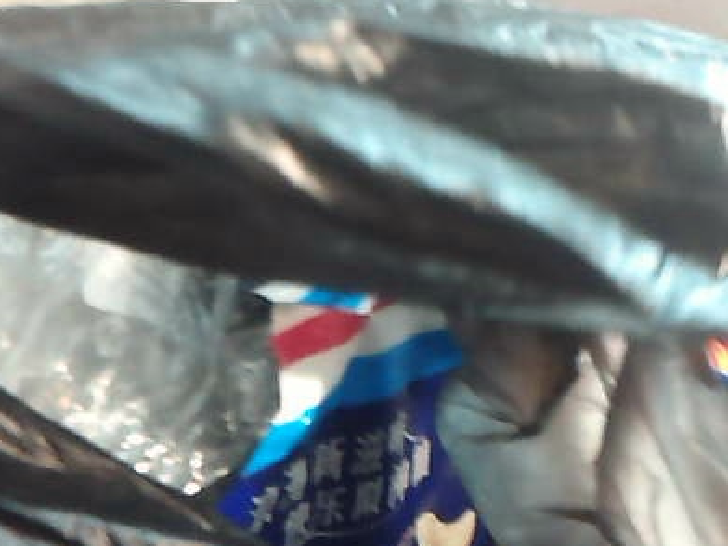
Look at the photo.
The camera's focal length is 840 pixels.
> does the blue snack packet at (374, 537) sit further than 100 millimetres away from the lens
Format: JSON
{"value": true}
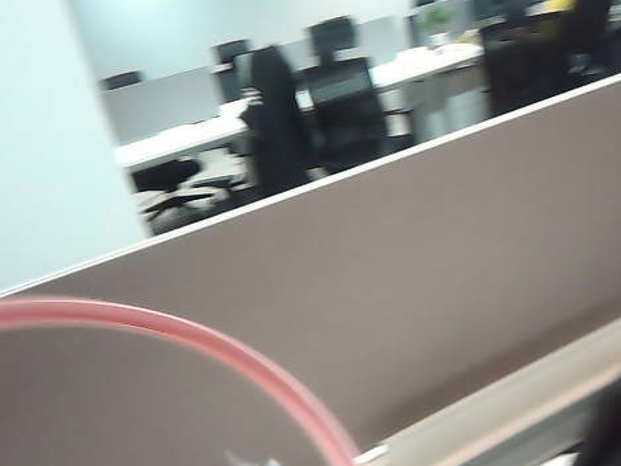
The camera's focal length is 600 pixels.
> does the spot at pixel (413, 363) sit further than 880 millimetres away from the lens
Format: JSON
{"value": false}
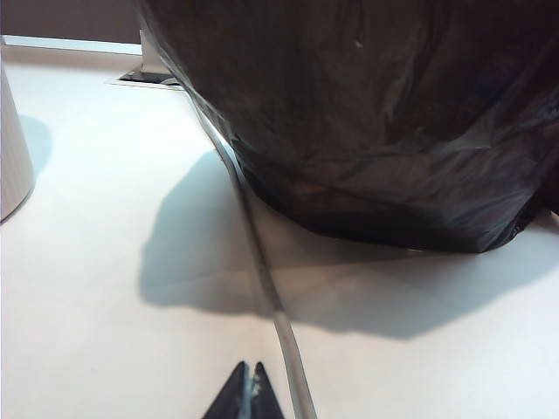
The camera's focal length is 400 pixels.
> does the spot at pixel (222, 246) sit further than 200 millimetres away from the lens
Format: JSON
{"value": true}
